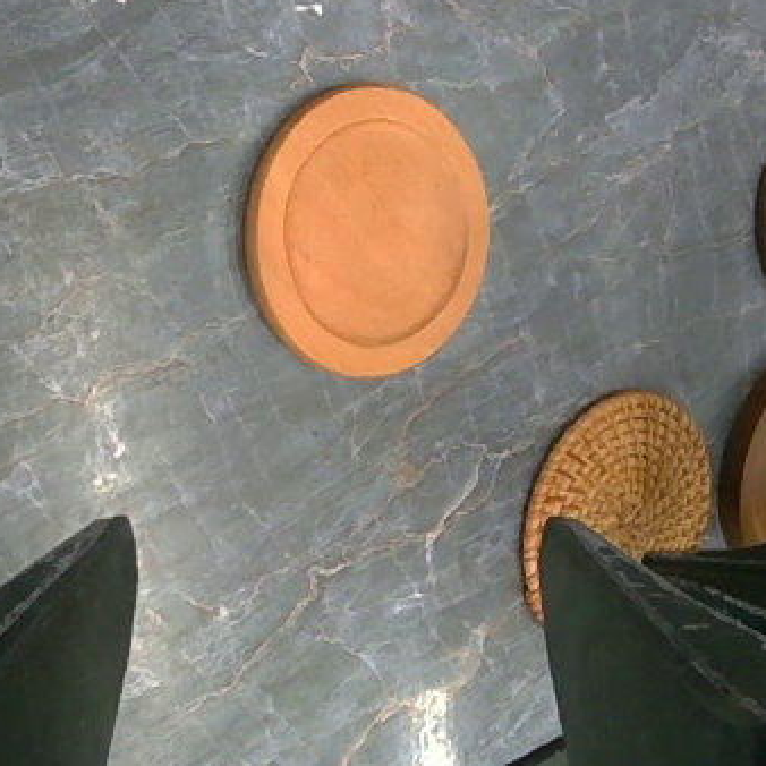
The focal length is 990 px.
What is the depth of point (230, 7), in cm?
27.3
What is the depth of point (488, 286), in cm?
34.4
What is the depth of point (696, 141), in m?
0.390
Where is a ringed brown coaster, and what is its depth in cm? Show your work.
Position in the image: (370, 220)
Opposite edges: (367, 87), (367, 377)
Apparent span = 377 - 87 = 290 px
Actual span ≈ 8.9 cm
Depth = focal length × actual span / apparent span = 990 × 8.9 / 290 = 30.4 cm
